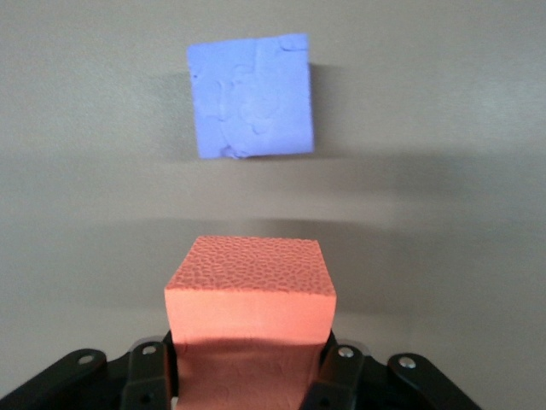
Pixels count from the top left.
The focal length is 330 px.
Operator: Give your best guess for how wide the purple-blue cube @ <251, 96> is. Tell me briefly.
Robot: The purple-blue cube @ <251, 96>: about 0.060 m.
